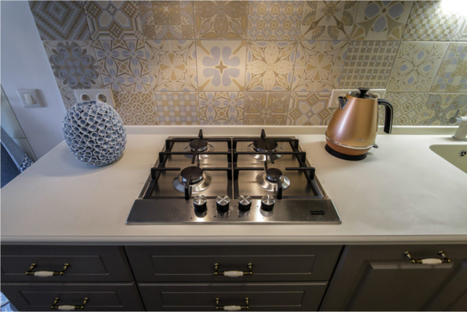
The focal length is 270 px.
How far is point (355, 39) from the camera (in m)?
1.004
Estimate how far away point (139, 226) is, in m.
0.732
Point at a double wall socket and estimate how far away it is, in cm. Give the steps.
Position in the image: (345, 91)
Endpoints: (329, 98), (385, 90)
Size in pixels = √((385 − 329)² + (98 − 90)²) = 57 px
True size ≈ 22.7 cm
Distance from the camera = focal length × true size / size in pixels = 270 × 22.7 / 57 = 107.5 cm
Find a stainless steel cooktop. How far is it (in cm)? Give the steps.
Position in the image: (233, 184)
Endpoints: (146, 184), (321, 186)
Size in pixels = √((321 − 146)² + (186 − 184)²) = 175 px
True size ≈ 55.4 cm
Distance from the camera = focal length × true size / size in pixels = 270 × 55.4 / 175 = 85.5 cm
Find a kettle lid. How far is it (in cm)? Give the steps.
Position in the image: (362, 93)
Endpoints: (350, 92), (376, 96)
Size in pixels = √((376 − 350)² + (96 − 92)²) = 26 px
True size ≈ 8.8 cm
Distance from the camera = focal length × true size / size in pixels = 270 × 8.8 / 26 = 91.4 cm
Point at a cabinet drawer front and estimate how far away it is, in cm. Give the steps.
Position in the image: (232, 261)
Endpoints: (130, 263), (335, 263)
Size in pixels = 335 − 130 = 205 px
True size ≈ 58.5 cm
Distance from the camera = focal length × true size / size in pixels = 270 × 58.5 / 205 = 77.0 cm
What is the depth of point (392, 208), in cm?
78.8
